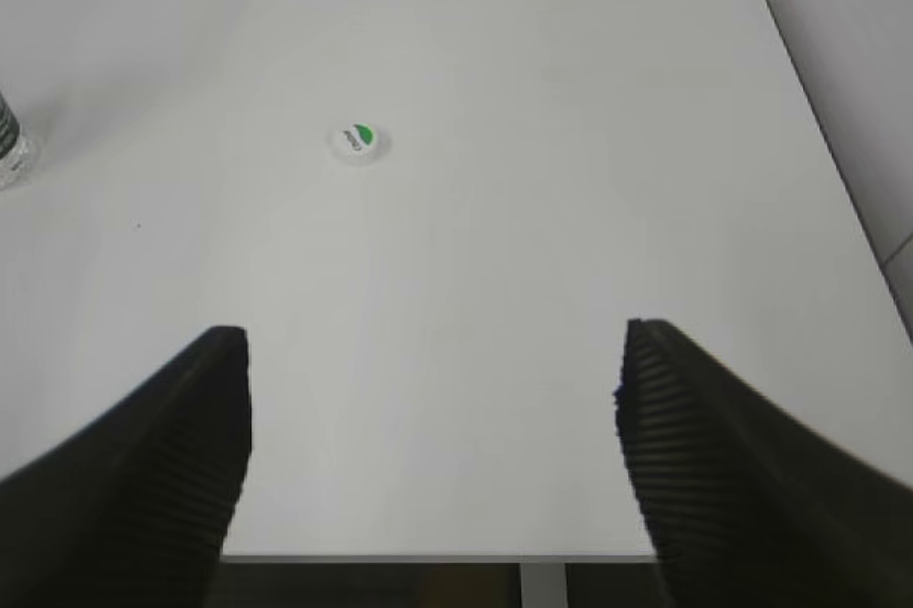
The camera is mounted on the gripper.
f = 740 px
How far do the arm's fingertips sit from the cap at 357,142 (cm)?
38.9 centimeters

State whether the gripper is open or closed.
Wide open

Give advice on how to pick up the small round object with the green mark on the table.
Lower the fingers close to the tabletop and grip it gently by its sides, since it is small and low.

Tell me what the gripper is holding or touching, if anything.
The gripper isn't holding anything between its fingers.

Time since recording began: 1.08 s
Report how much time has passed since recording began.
1.08 s have passed since recording began.

